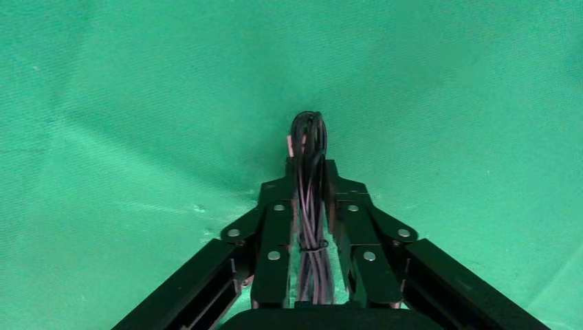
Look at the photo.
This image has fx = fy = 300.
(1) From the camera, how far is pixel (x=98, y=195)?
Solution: Around 14.7 cm
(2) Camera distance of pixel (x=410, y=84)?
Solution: Around 15.3 cm
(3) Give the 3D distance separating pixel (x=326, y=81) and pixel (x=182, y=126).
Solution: Around 7.2 cm
